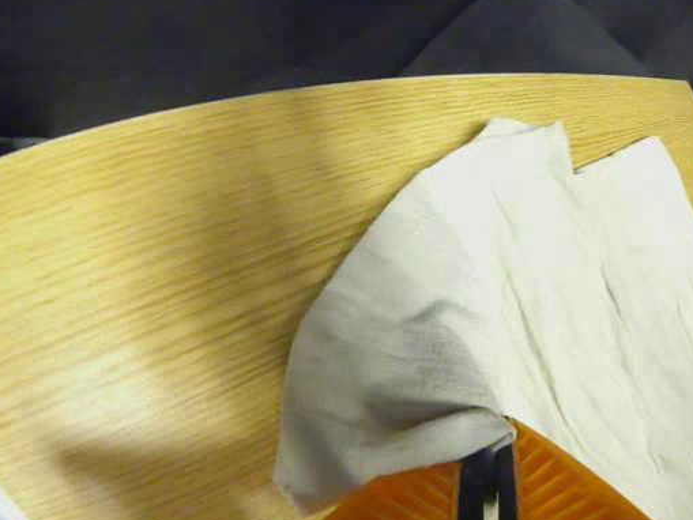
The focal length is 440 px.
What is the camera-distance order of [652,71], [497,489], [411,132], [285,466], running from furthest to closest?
[652,71] > [411,132] > [285,466] > [497,489]

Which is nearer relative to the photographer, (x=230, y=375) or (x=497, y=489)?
(x=497, y=489)

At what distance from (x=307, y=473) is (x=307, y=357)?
48 mm

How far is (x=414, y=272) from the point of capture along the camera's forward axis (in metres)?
0.178

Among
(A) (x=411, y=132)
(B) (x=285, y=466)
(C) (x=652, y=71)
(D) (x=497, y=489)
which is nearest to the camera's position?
(D) (x=497, y=489)

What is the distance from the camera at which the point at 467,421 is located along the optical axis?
0.381 feet

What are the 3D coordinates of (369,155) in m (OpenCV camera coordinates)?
(0.009, -0.056, 0.205)

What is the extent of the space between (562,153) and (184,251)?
0.746 ft

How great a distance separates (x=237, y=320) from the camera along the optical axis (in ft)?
0.542

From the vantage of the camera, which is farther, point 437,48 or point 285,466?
point 437,48

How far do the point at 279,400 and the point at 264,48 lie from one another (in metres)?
0.583

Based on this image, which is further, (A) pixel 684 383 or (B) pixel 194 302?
(A) pixel 684 383

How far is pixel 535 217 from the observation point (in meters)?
0.223

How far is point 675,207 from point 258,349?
14.82 inches

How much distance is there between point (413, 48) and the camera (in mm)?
624

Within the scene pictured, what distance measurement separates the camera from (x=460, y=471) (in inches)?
3.90

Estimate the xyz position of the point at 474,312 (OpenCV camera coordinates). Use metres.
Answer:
(0.055, 0.027, 0.184)

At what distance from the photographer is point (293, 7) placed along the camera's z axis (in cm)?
50.0

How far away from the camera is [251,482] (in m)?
0.143

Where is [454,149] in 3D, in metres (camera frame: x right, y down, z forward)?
(0.058, -0.071, 0.232)

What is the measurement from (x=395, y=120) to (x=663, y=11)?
549mm

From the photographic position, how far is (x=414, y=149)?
21.9 cm

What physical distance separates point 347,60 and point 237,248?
1.890 feet
